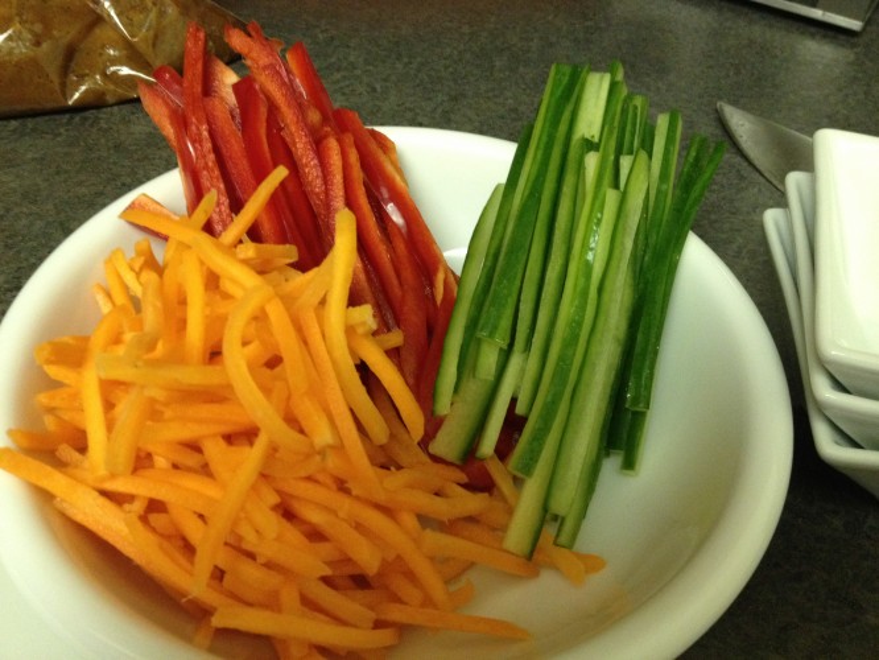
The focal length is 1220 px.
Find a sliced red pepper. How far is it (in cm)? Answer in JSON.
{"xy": [199, 128], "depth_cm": 32.5}
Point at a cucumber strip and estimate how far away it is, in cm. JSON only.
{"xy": [573, 295], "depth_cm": 30.3}
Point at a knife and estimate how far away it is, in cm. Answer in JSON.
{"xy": [767, 144], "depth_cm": 43.2}
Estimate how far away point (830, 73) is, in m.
0.494
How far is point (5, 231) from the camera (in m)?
0.403
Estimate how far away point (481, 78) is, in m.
0.489
